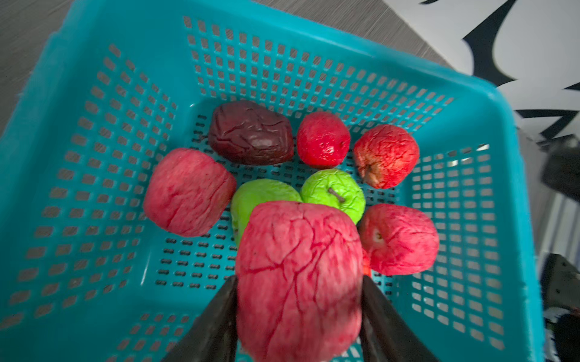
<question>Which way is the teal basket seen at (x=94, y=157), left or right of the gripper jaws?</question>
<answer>For the teal basket seen at (x=94, y=157), it's left.</answer>
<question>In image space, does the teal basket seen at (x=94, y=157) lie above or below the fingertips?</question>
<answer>In the picture, the teal basket seen at (x=94, y=157) is above the fingertips.</answer>
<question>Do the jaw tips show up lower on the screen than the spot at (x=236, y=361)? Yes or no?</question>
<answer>No.</answer>
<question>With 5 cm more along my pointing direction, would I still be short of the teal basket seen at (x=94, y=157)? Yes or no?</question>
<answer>Yes.</answer>
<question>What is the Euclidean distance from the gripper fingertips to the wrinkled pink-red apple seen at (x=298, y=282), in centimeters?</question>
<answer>The gap is 2.8 cm.</answer>
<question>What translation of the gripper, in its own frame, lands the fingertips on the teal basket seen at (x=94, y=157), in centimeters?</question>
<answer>The gripper should go 13.6 cm left, 3.6 cm up and 6.6 cm forward.</answer>
